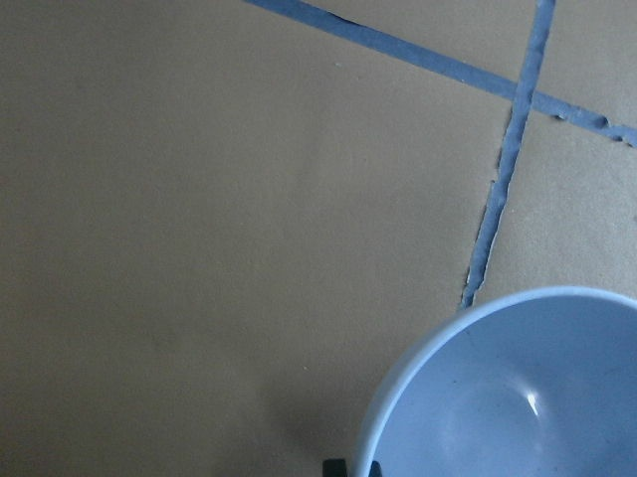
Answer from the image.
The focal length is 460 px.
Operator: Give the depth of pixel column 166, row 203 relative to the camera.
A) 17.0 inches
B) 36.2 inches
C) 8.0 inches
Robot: C
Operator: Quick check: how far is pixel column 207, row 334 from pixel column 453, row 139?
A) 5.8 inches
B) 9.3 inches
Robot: A
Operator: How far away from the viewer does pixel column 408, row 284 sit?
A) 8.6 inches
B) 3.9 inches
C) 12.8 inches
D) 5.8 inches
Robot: A
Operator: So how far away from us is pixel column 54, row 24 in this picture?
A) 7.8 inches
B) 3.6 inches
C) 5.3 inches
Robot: A
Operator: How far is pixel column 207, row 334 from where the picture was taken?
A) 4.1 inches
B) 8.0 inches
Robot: B
